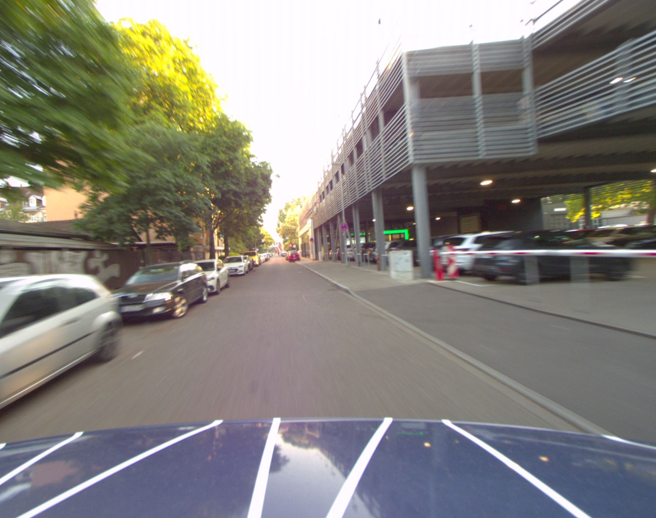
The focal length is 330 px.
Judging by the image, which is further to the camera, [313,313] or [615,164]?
[615,164]

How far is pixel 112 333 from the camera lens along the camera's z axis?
15.8ft

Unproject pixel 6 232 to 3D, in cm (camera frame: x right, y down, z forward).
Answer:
(-1049, -84, 923)

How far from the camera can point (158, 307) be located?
722 cm

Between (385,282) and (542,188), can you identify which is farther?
(542,188)

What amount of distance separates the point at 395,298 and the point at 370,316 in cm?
228

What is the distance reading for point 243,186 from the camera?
839 inches

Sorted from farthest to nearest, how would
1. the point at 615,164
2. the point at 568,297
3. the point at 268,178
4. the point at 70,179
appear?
the point at 268,178
the point at 615,164
the point at 568,297
the point at 70,179

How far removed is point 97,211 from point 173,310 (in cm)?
1038

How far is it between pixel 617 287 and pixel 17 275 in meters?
16.2

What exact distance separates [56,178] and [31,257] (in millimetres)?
3276

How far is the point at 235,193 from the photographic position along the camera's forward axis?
71.6 feet

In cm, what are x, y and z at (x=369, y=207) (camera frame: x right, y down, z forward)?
(319, -435, 2861)

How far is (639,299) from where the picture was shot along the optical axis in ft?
26.9

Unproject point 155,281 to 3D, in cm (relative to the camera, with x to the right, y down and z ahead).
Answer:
(-485, 62, 857)

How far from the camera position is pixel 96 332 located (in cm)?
434

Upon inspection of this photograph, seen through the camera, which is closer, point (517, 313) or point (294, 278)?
point (517, 313)

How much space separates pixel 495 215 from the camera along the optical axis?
117ft

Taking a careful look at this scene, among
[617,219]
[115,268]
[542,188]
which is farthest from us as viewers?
[617,219]

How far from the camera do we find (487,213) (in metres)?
35.8

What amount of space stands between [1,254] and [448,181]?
22834 mm

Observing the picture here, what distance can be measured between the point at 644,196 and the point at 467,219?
21.4 metres

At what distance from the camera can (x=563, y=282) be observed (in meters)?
11.5
